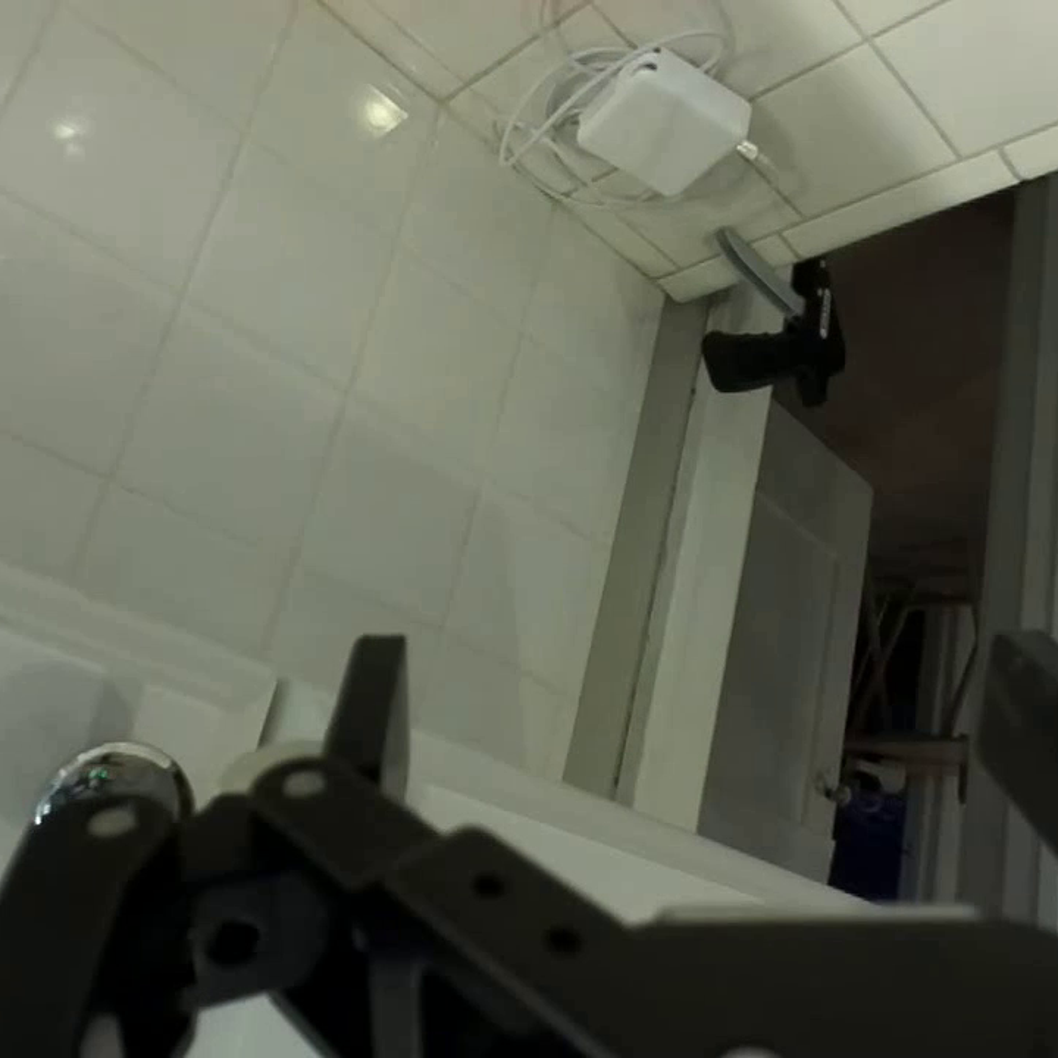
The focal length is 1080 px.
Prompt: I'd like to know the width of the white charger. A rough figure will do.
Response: Around 3 inches.

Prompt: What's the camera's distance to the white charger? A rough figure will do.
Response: Around 25 inches.

